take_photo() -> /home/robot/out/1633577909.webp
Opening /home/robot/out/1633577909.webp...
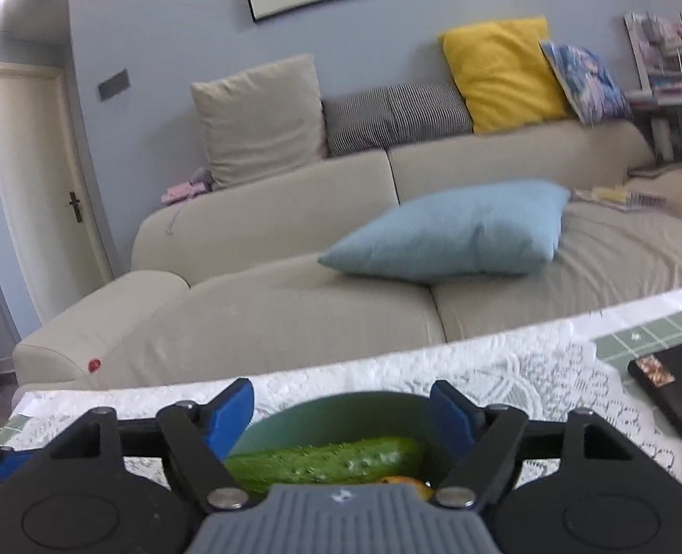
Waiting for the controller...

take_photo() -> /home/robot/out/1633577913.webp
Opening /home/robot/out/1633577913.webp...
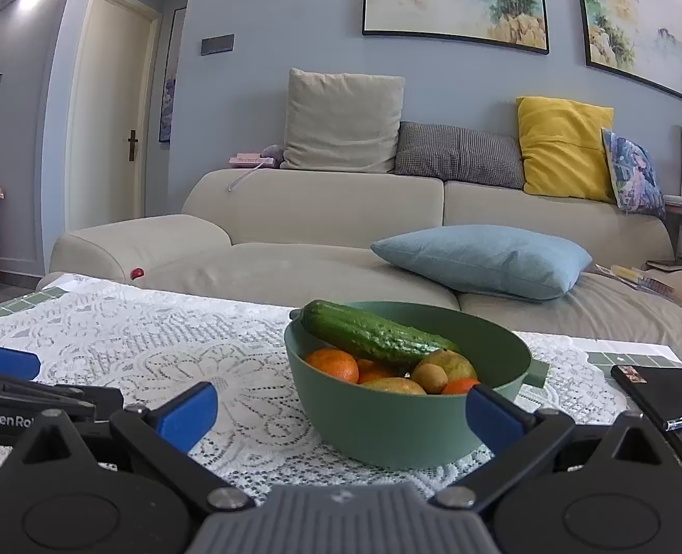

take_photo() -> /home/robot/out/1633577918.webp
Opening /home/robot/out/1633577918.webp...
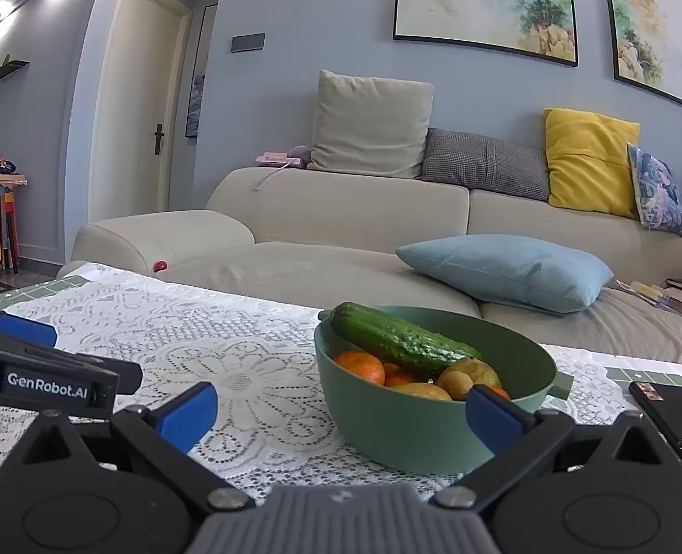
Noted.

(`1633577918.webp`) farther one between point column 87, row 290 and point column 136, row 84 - point column 136, row 84
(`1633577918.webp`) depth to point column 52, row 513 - 4.1 centimetres
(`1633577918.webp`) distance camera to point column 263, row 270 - 83.6 centimetres
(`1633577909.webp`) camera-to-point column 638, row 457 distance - 5.8 centimetres
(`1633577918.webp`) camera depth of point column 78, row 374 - 11.6 centimetres
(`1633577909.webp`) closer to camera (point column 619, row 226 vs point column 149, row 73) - point column 619, row 226
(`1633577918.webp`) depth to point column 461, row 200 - 131.0 centimetres
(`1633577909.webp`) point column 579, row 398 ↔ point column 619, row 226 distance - 56.1 centimetres
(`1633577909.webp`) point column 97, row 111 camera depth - 138.2 centimetres
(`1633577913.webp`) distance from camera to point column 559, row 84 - 129.1 centimetres
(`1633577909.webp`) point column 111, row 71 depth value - 132.2 centimetres
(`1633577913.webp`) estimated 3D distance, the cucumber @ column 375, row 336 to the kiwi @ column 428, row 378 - 6.5 centimetres
